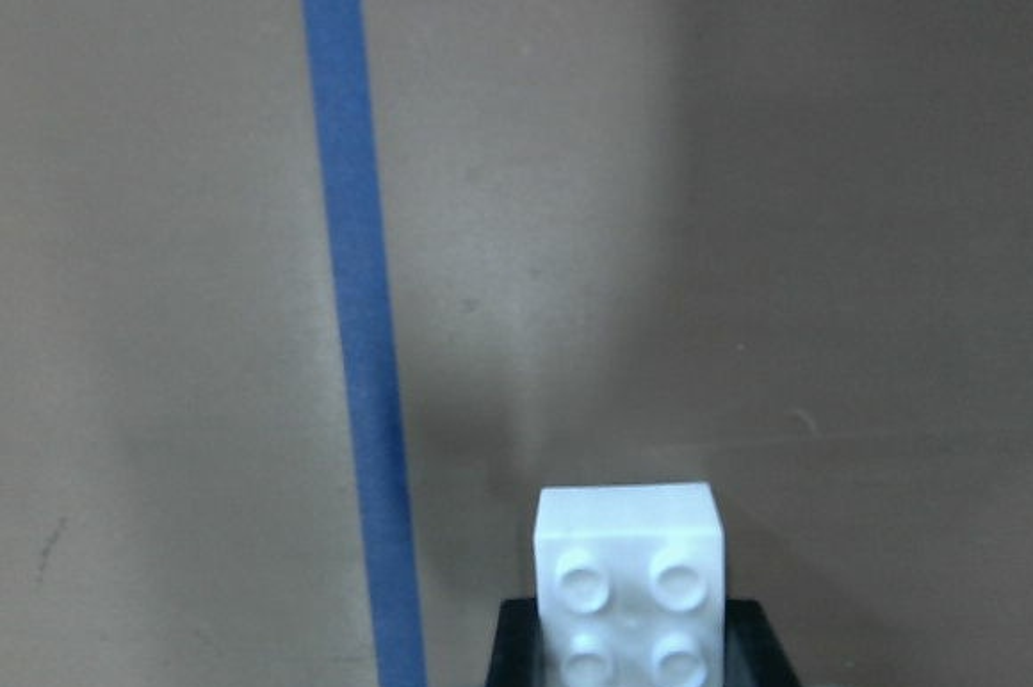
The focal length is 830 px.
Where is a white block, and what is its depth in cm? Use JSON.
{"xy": [627, 556], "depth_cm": 14.3}
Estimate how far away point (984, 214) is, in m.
0.144
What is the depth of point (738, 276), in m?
0.149
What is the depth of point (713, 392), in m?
0.155
